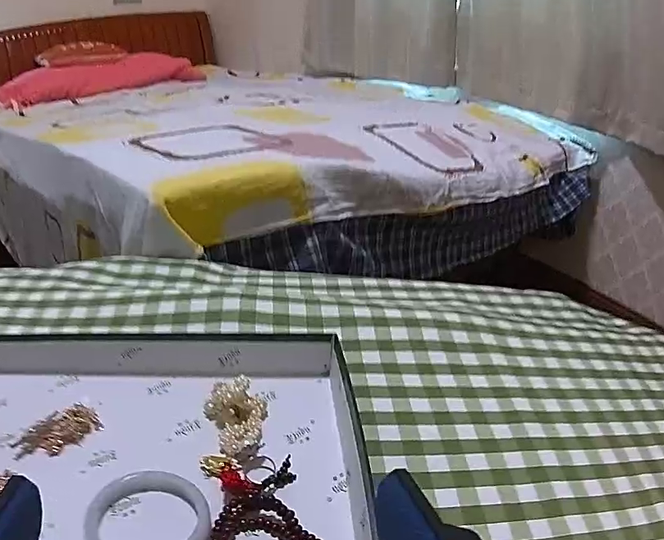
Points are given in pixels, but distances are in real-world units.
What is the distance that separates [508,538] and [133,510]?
0.720 feet

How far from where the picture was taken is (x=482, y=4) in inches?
59.96

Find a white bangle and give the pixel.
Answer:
(149, 524)

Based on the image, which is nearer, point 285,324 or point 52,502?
point 52,502

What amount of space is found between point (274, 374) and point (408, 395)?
101mm

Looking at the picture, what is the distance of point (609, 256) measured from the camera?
60.11 inches

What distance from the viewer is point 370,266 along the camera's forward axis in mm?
826

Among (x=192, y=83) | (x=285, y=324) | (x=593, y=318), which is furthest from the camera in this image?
(x=192, y=83)

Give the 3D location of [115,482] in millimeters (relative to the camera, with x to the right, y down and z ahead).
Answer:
(-119, 119, 245)

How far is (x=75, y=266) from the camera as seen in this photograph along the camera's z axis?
517 mm

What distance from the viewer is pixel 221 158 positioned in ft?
2.269

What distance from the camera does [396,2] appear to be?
1.740 metres

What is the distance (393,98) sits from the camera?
1.629 m

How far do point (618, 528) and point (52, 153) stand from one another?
0.948 metres

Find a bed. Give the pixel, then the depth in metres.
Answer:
(263, 157), 0.706 metres

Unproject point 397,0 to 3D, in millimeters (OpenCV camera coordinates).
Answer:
(308, -1034, 1735)

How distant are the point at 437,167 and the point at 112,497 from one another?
34.01 inches

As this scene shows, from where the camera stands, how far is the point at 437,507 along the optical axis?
10.62 inches

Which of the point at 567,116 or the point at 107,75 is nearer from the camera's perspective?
the point at 567,116
